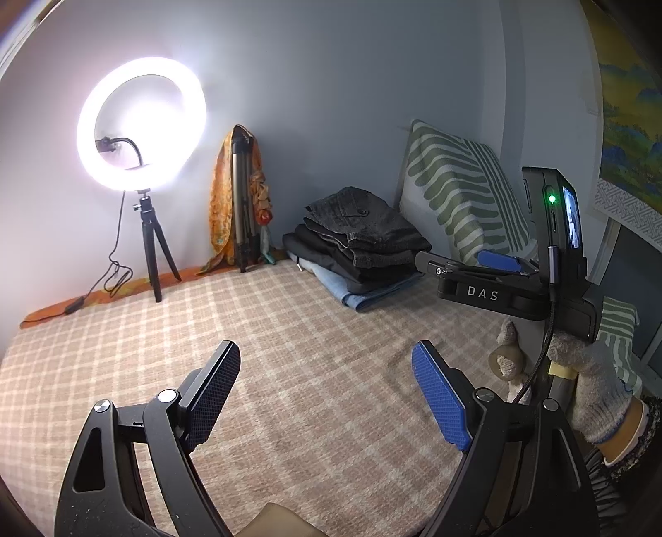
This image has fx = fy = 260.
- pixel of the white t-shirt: no white t-shirt in this image
